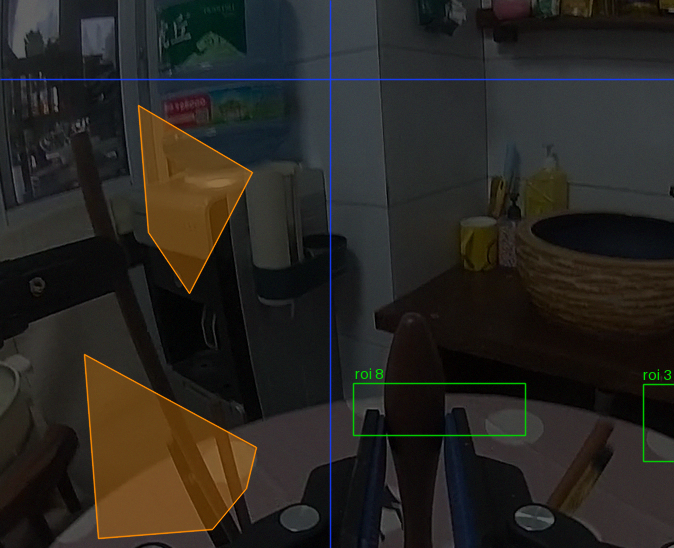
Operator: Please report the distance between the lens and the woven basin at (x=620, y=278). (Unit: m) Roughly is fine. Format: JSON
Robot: {"value_m": 0.61}
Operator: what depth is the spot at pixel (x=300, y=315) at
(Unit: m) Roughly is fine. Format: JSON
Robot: {"value_m": 1.01}
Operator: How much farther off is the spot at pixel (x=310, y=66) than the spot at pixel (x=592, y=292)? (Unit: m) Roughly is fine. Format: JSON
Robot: {"value_m": 0.29}
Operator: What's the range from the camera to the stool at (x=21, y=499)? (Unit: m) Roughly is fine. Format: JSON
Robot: {"value_m": 0.46}
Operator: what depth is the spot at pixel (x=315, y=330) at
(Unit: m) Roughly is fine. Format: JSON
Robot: {"value_m": 1.05}
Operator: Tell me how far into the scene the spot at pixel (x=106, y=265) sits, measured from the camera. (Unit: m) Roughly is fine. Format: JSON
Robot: {"value_m": 0.14}
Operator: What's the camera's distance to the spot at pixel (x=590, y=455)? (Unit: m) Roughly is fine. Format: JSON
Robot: {"value_m": 0.17}
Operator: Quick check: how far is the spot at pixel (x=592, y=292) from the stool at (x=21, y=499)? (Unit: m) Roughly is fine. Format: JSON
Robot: {"value_m": 0.82}
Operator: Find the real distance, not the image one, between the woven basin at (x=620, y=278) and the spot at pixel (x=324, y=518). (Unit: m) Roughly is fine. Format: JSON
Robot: {"value_m": 0.67}
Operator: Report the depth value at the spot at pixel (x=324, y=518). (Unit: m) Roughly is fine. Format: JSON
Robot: {"value_m": 0.08}
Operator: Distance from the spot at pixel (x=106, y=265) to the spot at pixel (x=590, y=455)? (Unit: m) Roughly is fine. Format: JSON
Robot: {"value_m": 0.19}
